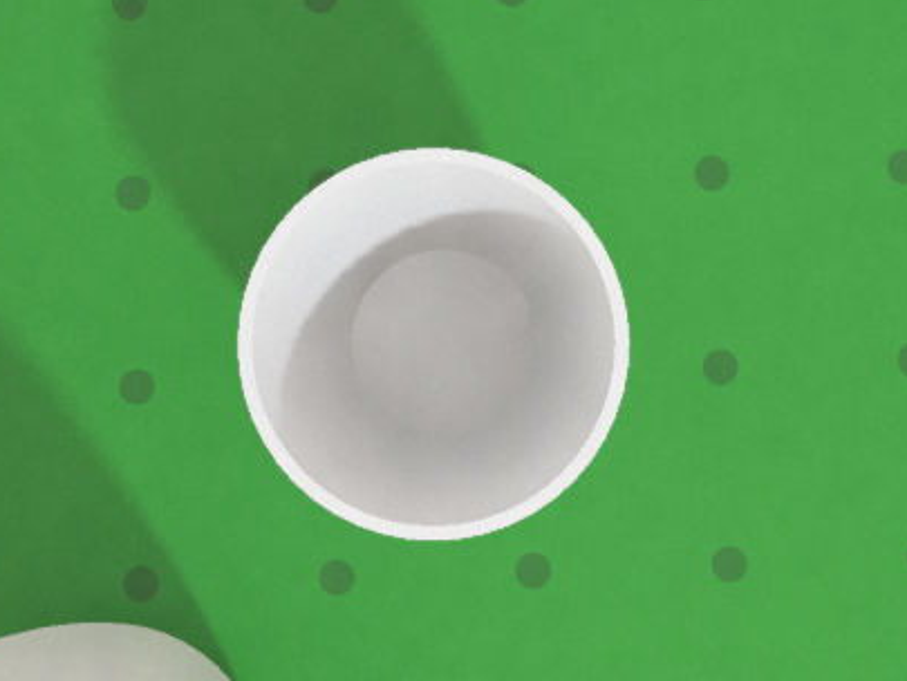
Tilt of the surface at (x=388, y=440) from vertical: 14 deg
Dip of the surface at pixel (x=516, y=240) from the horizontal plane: 79 deg
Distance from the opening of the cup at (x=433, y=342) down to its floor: 8.3 centimeters
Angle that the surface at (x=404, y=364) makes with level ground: 0 deg
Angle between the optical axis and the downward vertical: 1 deg
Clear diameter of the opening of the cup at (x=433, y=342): 6.8 centimeters
